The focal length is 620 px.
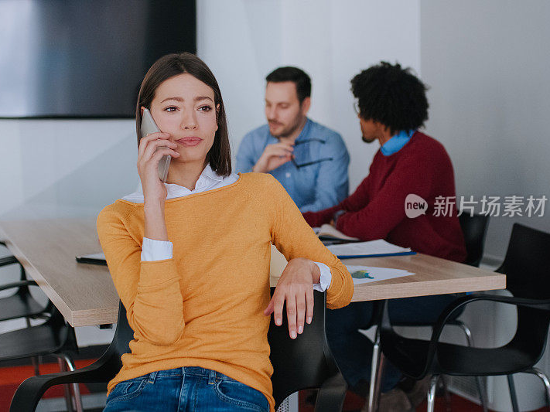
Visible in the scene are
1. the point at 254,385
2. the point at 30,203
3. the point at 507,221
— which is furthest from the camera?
the point at 30,203

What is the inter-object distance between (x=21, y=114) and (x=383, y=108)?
6.72 ft

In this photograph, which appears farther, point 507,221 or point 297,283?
point 507,221

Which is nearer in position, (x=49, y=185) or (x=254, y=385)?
(x=254, y=385)

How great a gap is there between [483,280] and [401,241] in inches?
30.1

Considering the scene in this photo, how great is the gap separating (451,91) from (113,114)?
6.23 feet

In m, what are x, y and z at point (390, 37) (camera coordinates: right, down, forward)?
(0.67, -0.99, 3.64)

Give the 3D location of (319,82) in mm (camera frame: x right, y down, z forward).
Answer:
(301, -830, 4172)

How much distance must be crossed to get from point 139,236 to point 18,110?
248cm

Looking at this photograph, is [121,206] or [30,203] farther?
[30,203]

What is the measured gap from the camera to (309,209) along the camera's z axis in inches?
130

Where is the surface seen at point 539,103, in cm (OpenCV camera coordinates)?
(112, -43, 264)

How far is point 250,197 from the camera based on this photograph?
1401 mm

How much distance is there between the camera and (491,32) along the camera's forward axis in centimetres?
290

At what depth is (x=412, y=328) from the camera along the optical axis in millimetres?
3040

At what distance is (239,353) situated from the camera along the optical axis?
4.20 feet

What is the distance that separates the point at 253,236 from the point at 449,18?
2.31 metres

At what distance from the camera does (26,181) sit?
352 cm

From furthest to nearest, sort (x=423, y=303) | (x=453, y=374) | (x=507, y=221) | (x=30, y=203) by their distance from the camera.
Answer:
(x=30, y=203), (x=507, y=221), (x=423, y=303), (x=453, y=374)

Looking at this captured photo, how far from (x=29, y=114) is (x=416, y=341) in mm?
2485

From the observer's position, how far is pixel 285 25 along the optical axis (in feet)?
13.4

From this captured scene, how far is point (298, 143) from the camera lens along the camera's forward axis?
3.42 metres

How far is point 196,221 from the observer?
135 centimetres
